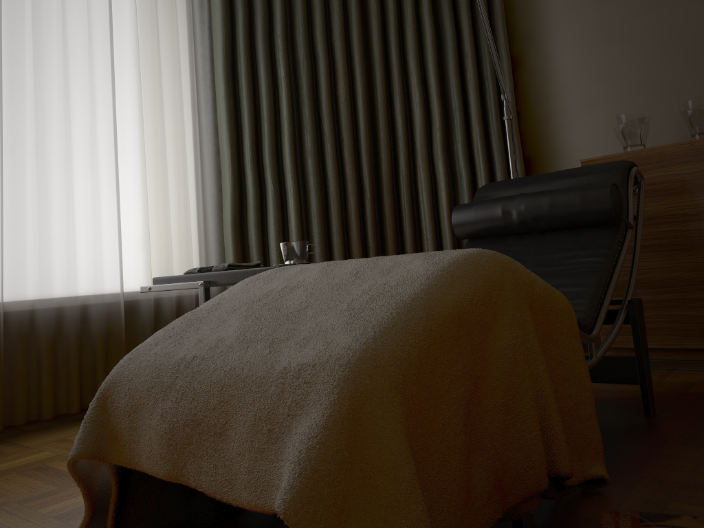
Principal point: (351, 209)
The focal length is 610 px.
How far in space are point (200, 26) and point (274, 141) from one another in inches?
27.4

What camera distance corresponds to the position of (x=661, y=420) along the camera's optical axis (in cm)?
172

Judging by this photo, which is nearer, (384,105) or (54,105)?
(54,105)

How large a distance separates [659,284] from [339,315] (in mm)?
1954

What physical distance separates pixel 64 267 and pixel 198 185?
754mm

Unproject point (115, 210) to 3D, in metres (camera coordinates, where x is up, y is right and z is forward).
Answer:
(0.00, -0.99, 2.53)

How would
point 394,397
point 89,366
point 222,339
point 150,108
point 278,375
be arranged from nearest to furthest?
point 394,397 < point 278,375 < point 222,339 < point 89,366 < point 150,108

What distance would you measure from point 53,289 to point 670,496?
2107 millimetres

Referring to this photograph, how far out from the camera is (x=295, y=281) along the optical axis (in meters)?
1.24

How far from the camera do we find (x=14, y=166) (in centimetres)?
226

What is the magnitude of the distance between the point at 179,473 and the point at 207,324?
292mm

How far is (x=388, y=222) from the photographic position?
3023 mm

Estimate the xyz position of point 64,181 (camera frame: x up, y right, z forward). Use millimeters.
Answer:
(108, -1133, 2391)

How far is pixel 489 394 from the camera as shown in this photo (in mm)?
1023

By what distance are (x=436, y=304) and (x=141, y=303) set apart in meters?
1.95

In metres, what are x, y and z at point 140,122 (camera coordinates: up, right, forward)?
(0.38, -0.93, 2.67)

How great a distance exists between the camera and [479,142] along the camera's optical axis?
306cm

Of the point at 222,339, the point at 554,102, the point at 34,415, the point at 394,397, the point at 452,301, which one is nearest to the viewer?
the point at 394,397

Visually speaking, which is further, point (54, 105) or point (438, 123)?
point (438, 123)

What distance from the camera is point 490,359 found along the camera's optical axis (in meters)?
1.04

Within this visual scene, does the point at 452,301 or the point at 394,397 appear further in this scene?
the point at 452,301

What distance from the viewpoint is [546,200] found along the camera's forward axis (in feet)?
6.48

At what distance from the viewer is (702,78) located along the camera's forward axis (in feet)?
9.08
